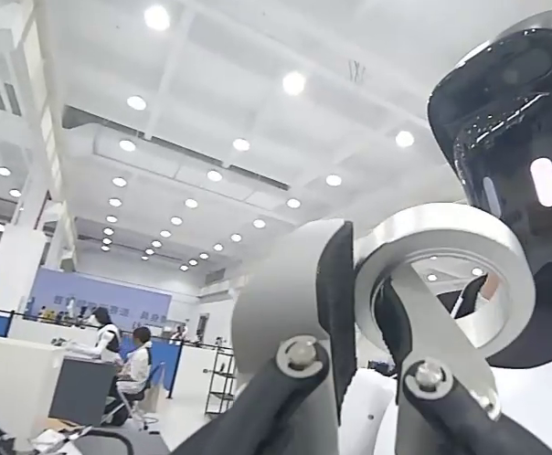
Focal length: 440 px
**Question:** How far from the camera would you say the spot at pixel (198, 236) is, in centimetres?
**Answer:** 856.7 centimetres.

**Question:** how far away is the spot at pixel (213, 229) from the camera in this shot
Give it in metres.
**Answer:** Roughly 8.560 metres.

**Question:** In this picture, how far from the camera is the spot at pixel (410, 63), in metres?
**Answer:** The spot at pixel (410, 63) sits about 4.997 metres away.

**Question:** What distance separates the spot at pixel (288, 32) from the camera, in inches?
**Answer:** Close to 200.5 inches.

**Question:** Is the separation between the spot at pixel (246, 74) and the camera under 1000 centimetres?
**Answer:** yes

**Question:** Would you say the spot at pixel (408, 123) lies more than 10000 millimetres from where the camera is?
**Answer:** no

